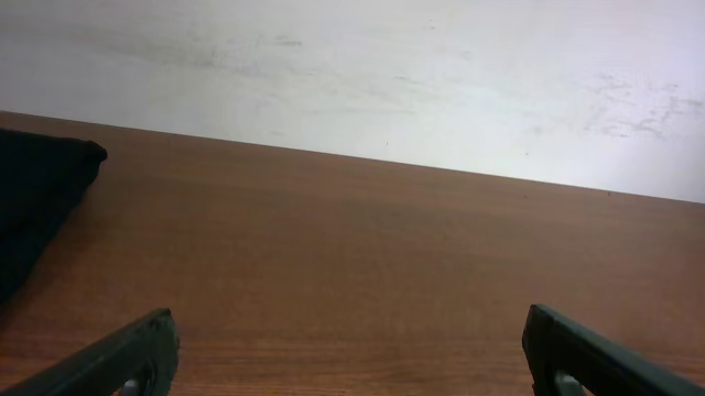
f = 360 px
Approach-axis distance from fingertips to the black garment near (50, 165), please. Around 0.244m forward.
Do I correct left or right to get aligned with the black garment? Pretty sure it's left.
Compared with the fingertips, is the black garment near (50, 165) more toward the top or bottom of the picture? The black garment near (50, 165) is nearer the top of the picture than the fingertips.
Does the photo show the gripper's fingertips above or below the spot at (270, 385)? The gripper's fingertips appear above the spot at (270, 385) in the photo.
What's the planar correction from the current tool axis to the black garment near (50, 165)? The gripper should go 0.287m left and 0.047m down.
